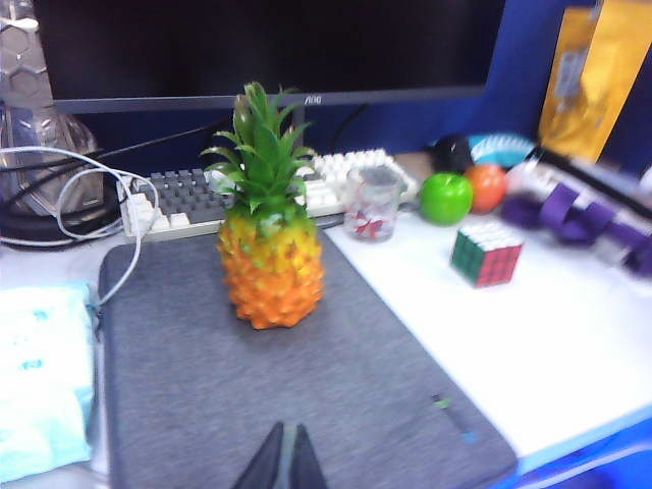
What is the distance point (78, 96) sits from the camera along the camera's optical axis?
0.509m

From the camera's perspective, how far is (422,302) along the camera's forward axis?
1.769 ft

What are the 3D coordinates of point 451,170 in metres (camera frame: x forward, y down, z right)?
(0.781, -0.127, 0.198)

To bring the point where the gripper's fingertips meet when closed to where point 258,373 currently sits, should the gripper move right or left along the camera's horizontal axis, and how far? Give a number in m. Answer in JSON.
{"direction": "left", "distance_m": 0.056}

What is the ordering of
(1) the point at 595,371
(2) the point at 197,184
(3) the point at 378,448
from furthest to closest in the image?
(2) the point at 197,184, (1) the point at 595,371, (3) the point at 378,448

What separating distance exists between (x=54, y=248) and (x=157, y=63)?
0.259 meters

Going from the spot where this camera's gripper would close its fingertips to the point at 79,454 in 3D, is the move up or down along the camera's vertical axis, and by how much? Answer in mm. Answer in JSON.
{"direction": "down", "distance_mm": 102}

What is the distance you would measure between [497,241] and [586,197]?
188 mm

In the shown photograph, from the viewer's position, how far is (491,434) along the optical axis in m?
0.353

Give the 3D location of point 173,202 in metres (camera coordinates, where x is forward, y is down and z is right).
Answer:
(0.622, -0.059, -0.216)

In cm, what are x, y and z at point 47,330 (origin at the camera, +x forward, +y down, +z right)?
(38.8, 7.1, -24.0)

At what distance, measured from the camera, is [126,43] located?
50.5 cm

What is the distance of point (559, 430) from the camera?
393 millimetres

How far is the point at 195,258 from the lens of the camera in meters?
0.543

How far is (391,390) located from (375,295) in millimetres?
135

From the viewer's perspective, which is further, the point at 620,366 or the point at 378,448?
the point at 620,366

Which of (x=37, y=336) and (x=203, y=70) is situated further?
(x=203, y=70)

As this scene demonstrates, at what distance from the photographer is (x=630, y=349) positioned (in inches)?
19.24

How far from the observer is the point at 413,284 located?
570 mm

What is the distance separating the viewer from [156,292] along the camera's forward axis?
1.578ft

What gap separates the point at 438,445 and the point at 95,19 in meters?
0.520

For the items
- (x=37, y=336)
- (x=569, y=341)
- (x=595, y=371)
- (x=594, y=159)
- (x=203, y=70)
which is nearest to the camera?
(x=37, y=336)

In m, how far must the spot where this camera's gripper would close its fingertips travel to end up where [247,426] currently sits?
0.275

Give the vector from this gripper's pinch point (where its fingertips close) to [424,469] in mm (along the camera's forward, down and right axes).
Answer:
(228, 117, 71)

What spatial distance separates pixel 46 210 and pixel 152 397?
339mm

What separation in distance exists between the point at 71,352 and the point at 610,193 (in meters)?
0.722

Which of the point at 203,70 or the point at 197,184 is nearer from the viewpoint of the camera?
the point at 203,70
